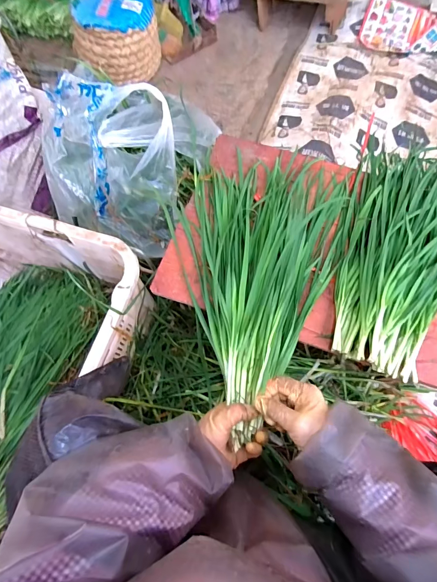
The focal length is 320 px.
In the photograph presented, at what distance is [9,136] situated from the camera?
2.983 ft

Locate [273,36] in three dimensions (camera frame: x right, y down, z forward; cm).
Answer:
(21.2, -98.5, 121.8)

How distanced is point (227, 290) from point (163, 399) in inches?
11.18

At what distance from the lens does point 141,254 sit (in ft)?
2.041

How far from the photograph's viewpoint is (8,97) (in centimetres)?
88.9

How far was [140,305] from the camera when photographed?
680 mm

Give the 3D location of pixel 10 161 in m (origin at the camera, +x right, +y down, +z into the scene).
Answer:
(-0.603, -0.376, 0.934)

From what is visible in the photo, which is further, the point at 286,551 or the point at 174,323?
the point at 174,323

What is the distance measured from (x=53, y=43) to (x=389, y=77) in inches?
48.80

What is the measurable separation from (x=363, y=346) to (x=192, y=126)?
1.839 feet

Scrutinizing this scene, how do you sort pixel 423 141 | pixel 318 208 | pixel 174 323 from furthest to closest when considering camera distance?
pixel 423 141, pixel 174 323, pixel 318 208

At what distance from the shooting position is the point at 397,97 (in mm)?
1040

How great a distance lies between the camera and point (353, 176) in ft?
2.043

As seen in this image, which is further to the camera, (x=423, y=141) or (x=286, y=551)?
(x=423, y=141)

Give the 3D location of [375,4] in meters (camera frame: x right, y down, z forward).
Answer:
(0.581, -1.059, 1.156)

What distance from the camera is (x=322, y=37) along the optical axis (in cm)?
115.0

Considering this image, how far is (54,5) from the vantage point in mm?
1176

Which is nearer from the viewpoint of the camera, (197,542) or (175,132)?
(197,542)

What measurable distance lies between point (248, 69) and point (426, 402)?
4.144ft

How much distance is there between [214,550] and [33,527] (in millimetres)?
191

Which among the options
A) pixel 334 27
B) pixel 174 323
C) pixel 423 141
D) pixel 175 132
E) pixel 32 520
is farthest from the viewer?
pixel 334 27

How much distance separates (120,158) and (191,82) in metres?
0.722

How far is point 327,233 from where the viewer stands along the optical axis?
1.924ft
